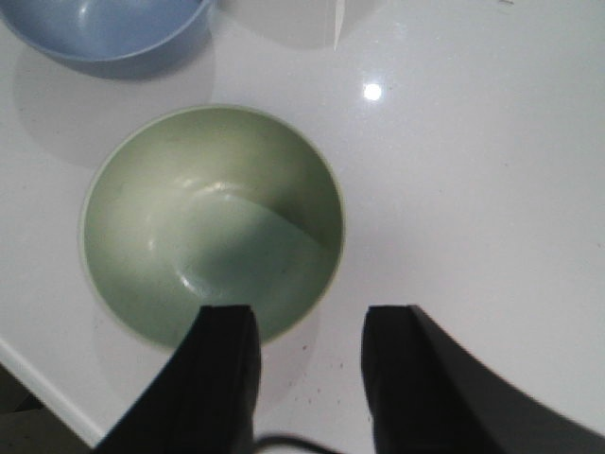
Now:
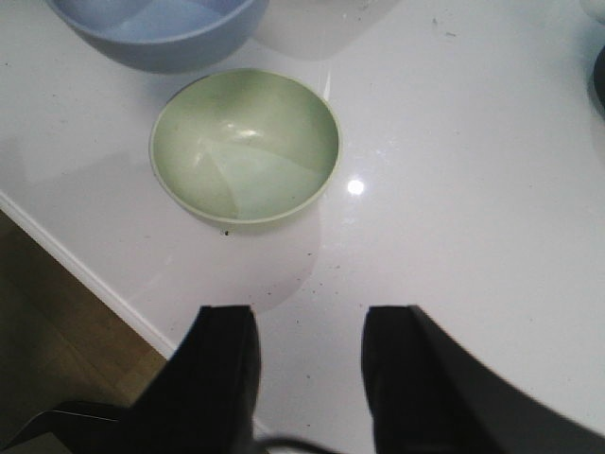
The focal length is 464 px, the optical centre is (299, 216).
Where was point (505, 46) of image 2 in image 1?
[579, 18]
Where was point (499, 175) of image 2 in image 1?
[560, 224]
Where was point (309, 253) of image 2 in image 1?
[304, 346]
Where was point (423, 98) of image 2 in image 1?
[461, 105]
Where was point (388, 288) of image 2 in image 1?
hidden
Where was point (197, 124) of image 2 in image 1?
[148, 179]
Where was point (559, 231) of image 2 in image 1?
out of view
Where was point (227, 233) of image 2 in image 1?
hidden
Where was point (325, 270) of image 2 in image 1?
[325, 369]
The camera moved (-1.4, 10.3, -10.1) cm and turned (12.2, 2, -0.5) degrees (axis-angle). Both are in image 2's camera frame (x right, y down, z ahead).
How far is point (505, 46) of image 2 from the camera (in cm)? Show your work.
Same point in image 1: (579, 18)
Lens distortion: small
Corrected for the turn = (579, 18) rotated by (-12.2, -2, 0.5) degrees = (542, 131)
Shift in y = 131 - 46 = 85 px
Pixels from centre = 131 - 216 = -85 px
Depth = (focal length × move down - pixels from centre × move ahead) / shift = (464 × 10.3 - (-85) × (-10.1)) / 85 = (4779.2 - 858.5) / 85 = 3920.7 / 85 = 46.1 cm
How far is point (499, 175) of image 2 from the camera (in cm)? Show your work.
Same point in image 1: (560, 224)
Lens distortion: small
Corrected for the turn = (560, 224) rotated by (-12.2, -2, 0.5) degrees = (545, 326)
Shift in y = 326 - 175 = 151 px
Pixels from centre = 326 - 216 = 110 px
Depth = (focal length × move down - pixels from centre × move ahead) / shift = (464 × 10.3 - 110 × (-10.1)) / 151 = (4779.2 - (-1111)) / 151 = 5890.2 / 151 = 39.0 cm
